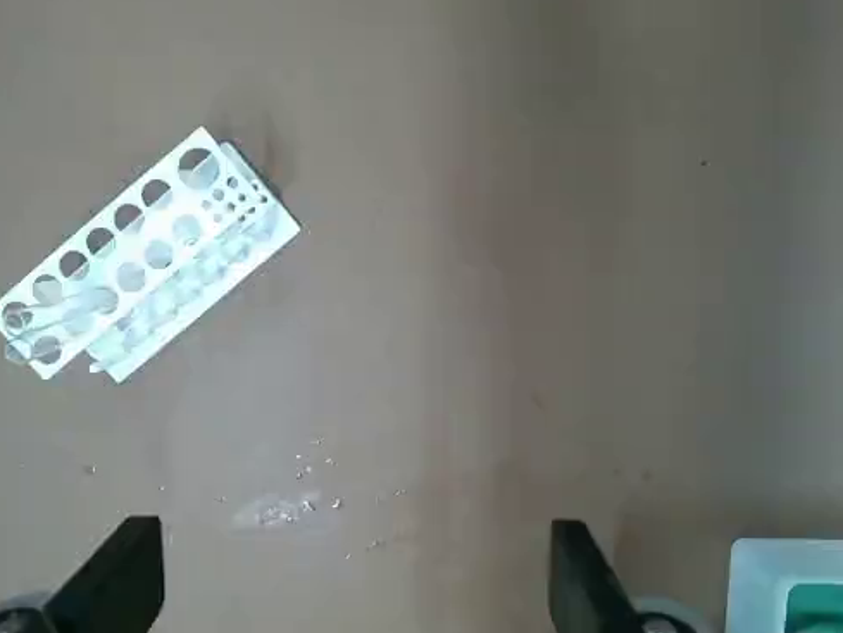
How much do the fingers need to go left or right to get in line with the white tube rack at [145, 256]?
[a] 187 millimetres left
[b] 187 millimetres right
[a] 187 millimetres left

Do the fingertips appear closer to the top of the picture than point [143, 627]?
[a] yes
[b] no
[a] yes

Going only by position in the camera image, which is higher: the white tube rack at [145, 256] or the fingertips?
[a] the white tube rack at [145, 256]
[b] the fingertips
[a] the white tube rack at [145, 256]

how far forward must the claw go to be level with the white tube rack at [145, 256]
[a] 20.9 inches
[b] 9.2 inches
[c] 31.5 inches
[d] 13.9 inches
[d] 13.9 inches

